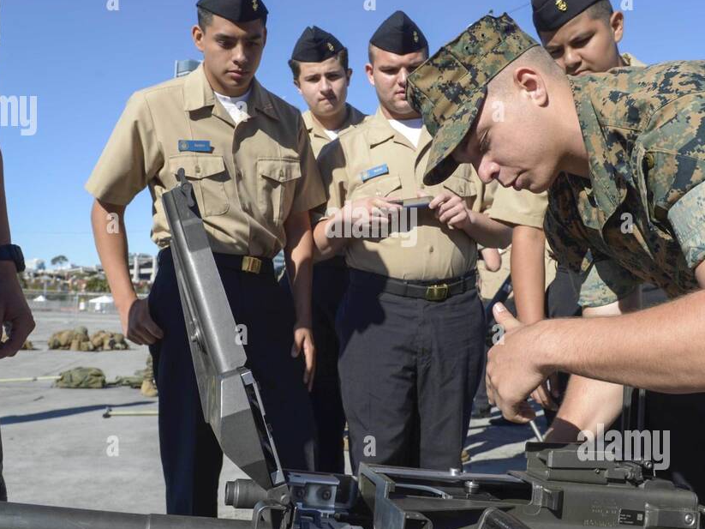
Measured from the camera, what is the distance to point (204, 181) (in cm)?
298

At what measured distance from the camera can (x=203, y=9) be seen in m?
3.13

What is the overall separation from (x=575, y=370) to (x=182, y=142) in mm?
2012

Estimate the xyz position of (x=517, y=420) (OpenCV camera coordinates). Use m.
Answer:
(0.37, 0.35, 1.73)

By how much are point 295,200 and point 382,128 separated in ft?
1.78

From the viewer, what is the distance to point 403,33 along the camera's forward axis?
3.67 meters

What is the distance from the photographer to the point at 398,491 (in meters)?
1.42

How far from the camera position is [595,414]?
2048mm

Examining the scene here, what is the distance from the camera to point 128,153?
2.97 metres

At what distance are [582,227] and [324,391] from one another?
2153mm

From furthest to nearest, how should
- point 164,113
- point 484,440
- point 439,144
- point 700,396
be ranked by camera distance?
1. point 484,440
2. point 164,113
3. point 700,396
4. point 439,144

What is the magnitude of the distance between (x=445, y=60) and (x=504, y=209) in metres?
1.39

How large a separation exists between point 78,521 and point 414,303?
2145mm

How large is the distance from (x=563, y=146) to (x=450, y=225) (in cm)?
153

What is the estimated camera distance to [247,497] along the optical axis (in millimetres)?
1301

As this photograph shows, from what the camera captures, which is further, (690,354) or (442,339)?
(442,339)

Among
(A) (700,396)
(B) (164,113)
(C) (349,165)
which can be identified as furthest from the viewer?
(C) (349,165)

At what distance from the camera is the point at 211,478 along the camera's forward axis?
2.82 metres

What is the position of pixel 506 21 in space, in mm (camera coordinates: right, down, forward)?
(383, -604, 1928)

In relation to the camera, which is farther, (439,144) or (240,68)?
(240,68)

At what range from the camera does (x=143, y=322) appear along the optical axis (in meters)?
2.83

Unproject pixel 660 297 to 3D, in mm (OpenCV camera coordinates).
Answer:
(1209, 131, 3039)

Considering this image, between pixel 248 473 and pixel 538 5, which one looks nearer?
pixel 248 473
